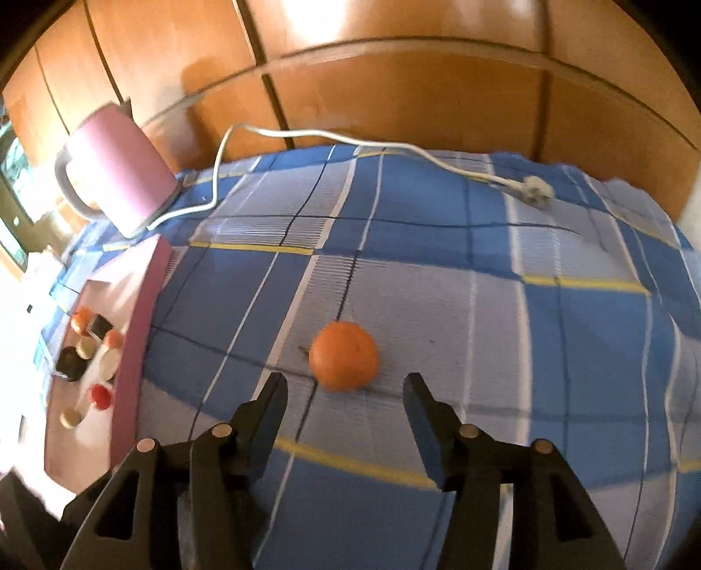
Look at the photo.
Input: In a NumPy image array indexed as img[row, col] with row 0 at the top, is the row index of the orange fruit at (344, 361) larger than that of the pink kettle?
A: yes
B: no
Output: A
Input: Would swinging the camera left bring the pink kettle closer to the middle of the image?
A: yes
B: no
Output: A
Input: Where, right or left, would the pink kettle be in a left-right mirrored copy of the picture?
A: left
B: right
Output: B
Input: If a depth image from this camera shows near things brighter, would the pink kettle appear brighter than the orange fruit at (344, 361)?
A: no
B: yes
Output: A
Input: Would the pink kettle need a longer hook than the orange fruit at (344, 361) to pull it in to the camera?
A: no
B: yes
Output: B
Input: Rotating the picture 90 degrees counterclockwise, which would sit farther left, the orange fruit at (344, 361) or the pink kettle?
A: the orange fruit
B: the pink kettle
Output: B
